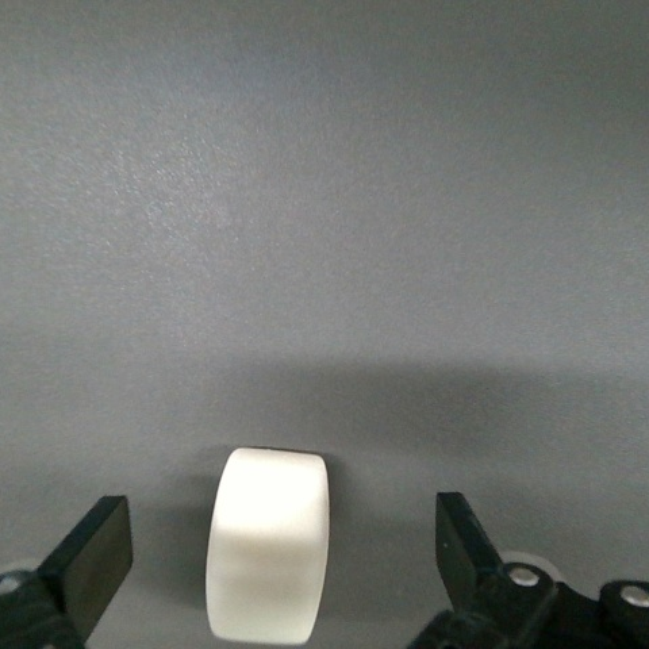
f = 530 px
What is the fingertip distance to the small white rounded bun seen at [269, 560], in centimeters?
1.1 centimeters
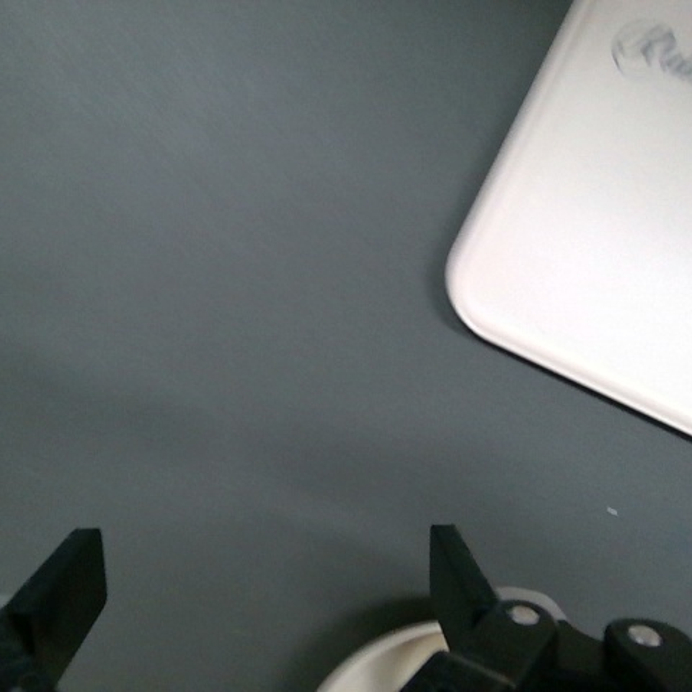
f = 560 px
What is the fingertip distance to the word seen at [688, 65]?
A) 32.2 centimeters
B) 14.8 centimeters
A)
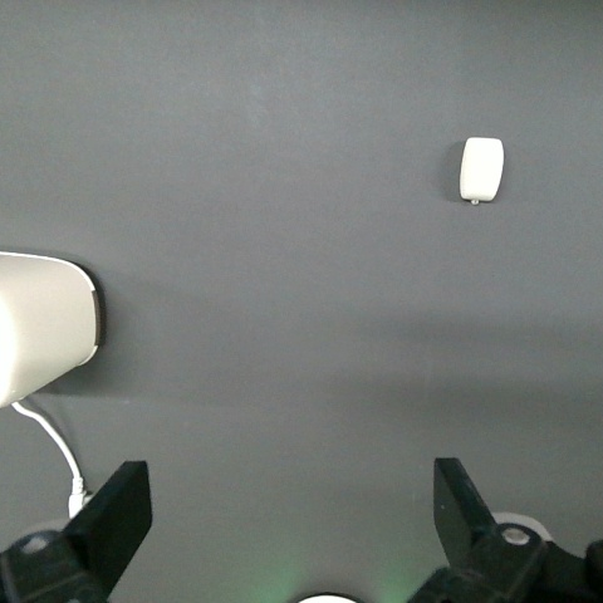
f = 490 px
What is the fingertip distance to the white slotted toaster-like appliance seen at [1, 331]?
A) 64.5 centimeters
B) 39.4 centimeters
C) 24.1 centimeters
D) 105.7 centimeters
B)
